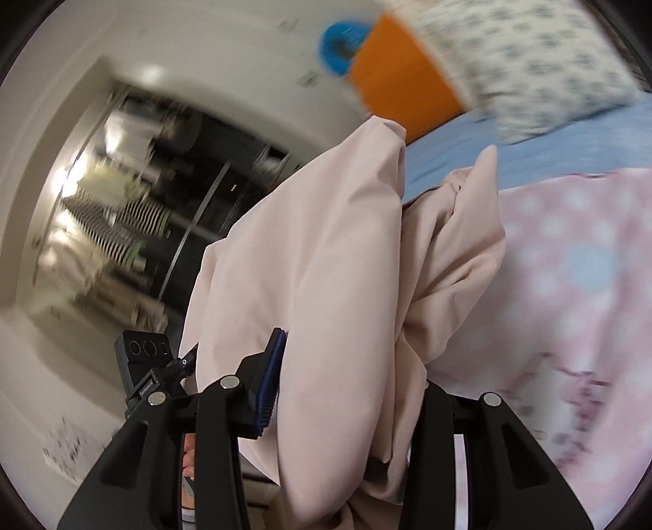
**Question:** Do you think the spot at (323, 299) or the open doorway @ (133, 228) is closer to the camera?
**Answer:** The spot at (323, 299) is closer.

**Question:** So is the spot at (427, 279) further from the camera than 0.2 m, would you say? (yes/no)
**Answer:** No.

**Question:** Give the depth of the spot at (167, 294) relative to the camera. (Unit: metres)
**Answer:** About 2.351 m from the camera.

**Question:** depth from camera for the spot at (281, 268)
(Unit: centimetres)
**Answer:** It's 12.5 cm away.

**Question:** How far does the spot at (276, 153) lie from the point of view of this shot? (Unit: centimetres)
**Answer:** Roughly 178.7 cm from the viewpoint.

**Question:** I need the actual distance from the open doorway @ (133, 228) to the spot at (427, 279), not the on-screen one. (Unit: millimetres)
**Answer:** Best guess: 2200 mm.

